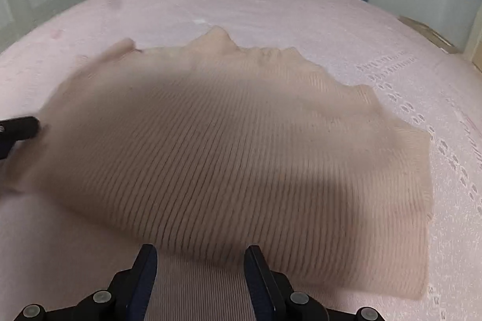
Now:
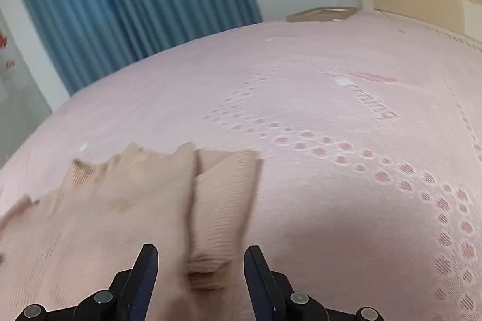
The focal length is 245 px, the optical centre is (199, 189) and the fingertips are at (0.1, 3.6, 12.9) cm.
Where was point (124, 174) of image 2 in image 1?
[302, 75]
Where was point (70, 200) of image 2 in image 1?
[219, 67]
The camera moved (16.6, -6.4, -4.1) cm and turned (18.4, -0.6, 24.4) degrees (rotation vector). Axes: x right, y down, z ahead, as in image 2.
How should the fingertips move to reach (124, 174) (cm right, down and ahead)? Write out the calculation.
In image 1: (302, 75)
Lens distortion: large, but it mostly cancels out here
Corrected for the turn = (302, 75) rotated by (-18.4, 0.6, -24.4) degrees = (259, 130)
Disparity in x = 259 - 124 = 135 px
Pixels from centre = 259 - 199 = 60 px
Depth = (focal length * move right - pixels from centre * move ahead) / disparity = (245 * 16.6 - 60 * (-4.1)) / 135 = (4067 - (-246)) / 135 = 4313 / 135 = 31.9 cm
Right of the camera ≈ -10.1 cm
Down from the camera ≈ -2.0 cm
From the fingertips = (right, down, depth) - fingertips = (-10.1, -2.0, 31.9) - (0.1, 3.6, 12.9) = (-10.2, -5.6, 19.0) cm
Between the fingers? no
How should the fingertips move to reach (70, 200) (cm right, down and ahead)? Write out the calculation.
In image 1: (219, 67)
Lens distortion: too large to triangulate
Depth by eye ≈ 31.0 cm
Right of the camera ≈ -18.3 cm
Down from the camera ≈ 1.5 cm
From the fingertips = (right, down, depth) - fingertips = (-18.3, 1.5, 31.0) - (0.1, 3.6, 12.9) = (-18.4, -2.1, 18.1) cm
Between the fingers? no
